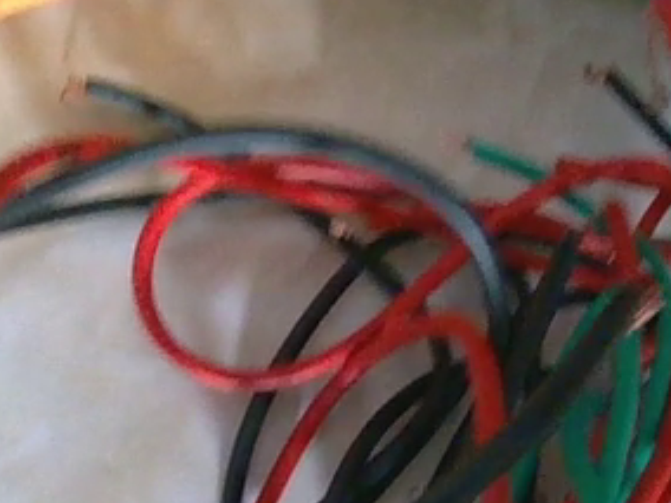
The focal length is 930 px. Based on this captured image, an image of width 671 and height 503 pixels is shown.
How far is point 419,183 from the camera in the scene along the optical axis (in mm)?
142

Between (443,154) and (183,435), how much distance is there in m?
0.072

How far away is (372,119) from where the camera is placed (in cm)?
17.6

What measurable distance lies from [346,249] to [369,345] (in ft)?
0.079

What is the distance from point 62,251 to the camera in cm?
14.9

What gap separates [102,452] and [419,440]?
4.9cm

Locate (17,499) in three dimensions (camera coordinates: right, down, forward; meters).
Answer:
(-0.047, 0.037, 0.134)

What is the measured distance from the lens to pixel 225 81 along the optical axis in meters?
0.169

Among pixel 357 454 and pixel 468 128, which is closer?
pixel 357 454

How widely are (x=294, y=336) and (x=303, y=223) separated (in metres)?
0.022

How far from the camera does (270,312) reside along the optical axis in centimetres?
15.6

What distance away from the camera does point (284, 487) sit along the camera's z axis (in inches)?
5.61

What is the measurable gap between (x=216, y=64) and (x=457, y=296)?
0.060m

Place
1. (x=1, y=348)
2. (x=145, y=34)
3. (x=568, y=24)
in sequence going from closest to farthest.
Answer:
(x=1, y=348) < (x=145, y=34) < (x=568, y=24)

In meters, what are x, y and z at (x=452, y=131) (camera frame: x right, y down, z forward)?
(0.022, -0.023, 0.180)

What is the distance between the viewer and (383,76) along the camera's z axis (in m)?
0.180

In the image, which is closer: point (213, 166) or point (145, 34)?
point (213, 166)

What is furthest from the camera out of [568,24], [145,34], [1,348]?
[568,24]

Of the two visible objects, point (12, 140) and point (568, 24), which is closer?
point (12, 140)

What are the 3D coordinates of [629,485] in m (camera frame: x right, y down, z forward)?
(0.040, 0.032, 0.126)

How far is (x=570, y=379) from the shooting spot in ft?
0.359

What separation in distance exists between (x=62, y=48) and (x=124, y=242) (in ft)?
0.120

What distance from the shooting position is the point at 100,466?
0.139 meters
